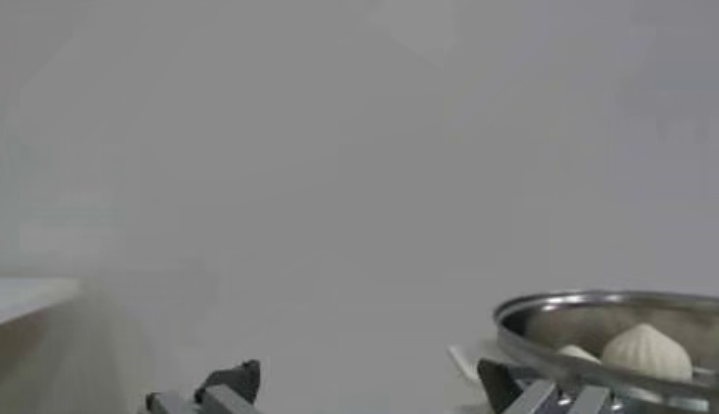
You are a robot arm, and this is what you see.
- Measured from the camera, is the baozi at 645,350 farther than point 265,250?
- No
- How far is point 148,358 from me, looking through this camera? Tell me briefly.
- Roughly 70 centimeters from the viewpoint.
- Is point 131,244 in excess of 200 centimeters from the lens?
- No
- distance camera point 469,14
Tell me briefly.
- About 69 centimeters.
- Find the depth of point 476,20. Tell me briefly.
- Its depth is about 69 centimeters.
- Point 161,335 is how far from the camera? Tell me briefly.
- 70 centimeters, roughly.
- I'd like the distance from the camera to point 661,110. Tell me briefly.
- Point 661,110 sits about 69 centimeters away.
